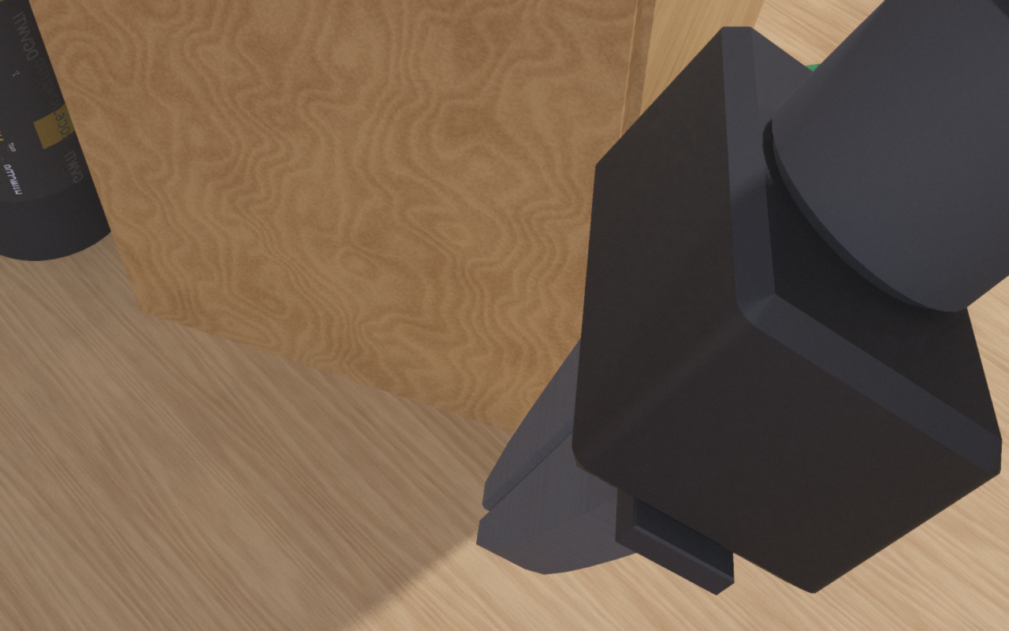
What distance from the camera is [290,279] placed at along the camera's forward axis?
0.499 m

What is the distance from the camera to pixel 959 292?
21.3 centimetres

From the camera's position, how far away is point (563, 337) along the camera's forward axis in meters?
0.462

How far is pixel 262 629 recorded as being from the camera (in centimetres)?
47.4

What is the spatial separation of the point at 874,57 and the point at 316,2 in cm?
21.5

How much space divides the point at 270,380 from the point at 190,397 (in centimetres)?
3.4

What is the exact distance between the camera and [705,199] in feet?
0.724

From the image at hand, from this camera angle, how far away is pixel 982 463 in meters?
0.206

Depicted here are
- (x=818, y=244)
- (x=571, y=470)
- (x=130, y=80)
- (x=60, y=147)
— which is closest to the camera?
(x=818, y=244)

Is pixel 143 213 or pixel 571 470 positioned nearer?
pixel 571 470

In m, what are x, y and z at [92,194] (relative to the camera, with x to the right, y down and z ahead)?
(-0.184, -0.054, 0.566)

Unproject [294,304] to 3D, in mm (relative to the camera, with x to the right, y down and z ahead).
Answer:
(-85, -5, 512)

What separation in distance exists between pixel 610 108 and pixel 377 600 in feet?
0.717

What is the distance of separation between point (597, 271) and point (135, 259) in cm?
33.1

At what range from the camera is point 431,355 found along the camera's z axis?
0.504 metres

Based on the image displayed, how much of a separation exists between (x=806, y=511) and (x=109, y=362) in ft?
1.303

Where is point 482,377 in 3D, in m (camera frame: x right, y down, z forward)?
(-0.009, 0.025, 0.503)

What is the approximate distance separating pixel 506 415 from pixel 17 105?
0.764ft

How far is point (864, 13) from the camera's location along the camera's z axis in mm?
692

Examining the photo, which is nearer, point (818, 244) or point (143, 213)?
point (818, 244)

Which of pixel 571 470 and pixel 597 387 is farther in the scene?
pixel 571 470

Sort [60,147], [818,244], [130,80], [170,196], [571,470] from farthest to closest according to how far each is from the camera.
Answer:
[60,147], [170,196], [130,80], [571,470], [818,244]

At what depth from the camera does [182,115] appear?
1.452 feet
